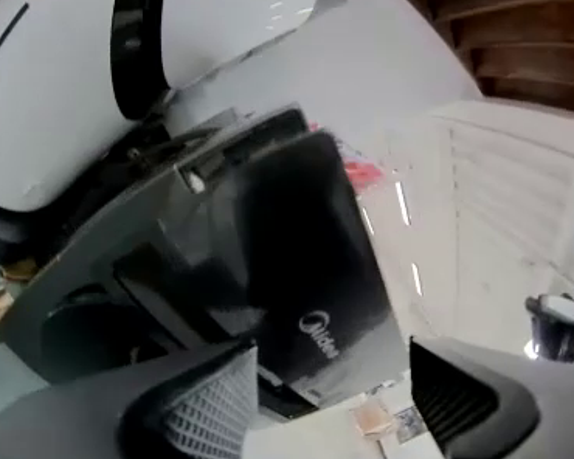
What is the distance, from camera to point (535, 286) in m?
1.537

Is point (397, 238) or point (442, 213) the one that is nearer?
point (442, 213)

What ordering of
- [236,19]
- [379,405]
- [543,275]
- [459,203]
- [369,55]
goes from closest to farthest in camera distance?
[236,19]
[369,55]
[543,275]
[459,203]
[379,405]

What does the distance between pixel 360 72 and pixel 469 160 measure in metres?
1.679

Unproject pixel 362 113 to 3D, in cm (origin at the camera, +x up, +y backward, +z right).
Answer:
(83.6, -151.1, 51.9)

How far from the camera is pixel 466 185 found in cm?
224.9

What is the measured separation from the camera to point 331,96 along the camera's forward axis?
1426 mm

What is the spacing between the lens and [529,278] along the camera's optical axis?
1615mm

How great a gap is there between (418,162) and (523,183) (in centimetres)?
175.2

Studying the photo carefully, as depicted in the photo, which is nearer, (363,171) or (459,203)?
(363,171)

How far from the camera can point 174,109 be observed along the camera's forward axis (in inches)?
54.74

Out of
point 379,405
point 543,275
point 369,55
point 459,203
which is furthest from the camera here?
point 379,405

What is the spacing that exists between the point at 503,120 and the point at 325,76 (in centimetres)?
134.4

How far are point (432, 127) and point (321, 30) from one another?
1.681 meters

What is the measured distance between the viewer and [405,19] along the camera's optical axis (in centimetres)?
109.7

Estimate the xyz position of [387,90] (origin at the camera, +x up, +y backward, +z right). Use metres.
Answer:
(0.995, -1.407, 0.678)

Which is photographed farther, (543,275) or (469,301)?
(469,301)

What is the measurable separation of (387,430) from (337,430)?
1.384 meters

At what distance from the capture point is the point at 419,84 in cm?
137.0

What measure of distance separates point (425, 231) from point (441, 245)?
41.1cm

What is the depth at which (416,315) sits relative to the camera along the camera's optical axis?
5107mm

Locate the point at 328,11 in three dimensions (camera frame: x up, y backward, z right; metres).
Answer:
(1.333, -1.101, 0.197)

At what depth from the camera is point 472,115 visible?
4.775 feet
